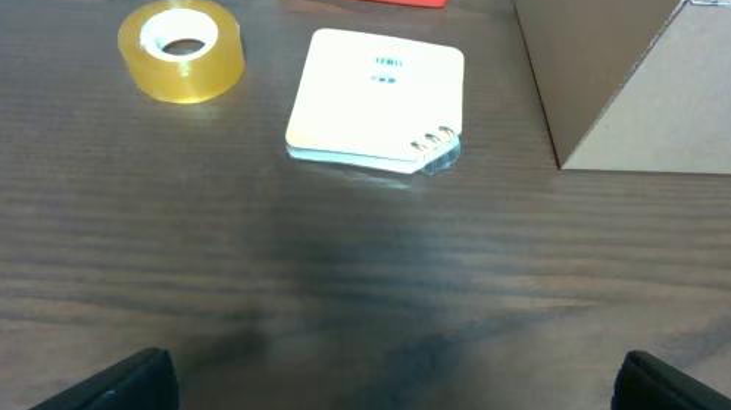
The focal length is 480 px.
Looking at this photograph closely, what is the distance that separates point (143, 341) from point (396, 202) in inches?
4.57

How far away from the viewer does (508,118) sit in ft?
0.818

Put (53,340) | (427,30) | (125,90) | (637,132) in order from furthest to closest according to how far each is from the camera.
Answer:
(427,30), (125,90), (637,132), (53,340)

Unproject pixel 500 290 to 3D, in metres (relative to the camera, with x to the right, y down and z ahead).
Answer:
(0.058, 0.036, 0.200)

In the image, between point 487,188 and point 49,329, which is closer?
point 49,329

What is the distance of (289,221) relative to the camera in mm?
209

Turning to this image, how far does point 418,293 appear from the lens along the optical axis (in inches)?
7.76

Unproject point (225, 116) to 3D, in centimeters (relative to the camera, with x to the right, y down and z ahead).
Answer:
(-6.7, -4.3, 23.6)

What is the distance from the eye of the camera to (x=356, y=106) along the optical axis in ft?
0.748

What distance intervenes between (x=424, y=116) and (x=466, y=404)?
12.8cm

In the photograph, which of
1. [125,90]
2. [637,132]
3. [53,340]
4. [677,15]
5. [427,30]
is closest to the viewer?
[677,15]

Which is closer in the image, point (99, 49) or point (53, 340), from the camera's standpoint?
point (53, 340)

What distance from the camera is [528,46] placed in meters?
0.275

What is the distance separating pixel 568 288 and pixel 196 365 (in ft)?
0.505

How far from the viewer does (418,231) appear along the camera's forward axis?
211 millimetres

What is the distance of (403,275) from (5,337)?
149 mm

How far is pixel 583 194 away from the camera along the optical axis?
0.228 metres

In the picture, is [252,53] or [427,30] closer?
[252,53]

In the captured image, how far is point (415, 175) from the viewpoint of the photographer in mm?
226

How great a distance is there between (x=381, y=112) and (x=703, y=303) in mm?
170

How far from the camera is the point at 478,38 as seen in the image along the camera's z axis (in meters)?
0.279

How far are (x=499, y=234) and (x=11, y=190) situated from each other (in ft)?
0.692

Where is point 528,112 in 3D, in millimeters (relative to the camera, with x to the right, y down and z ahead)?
(88, -50, 252)
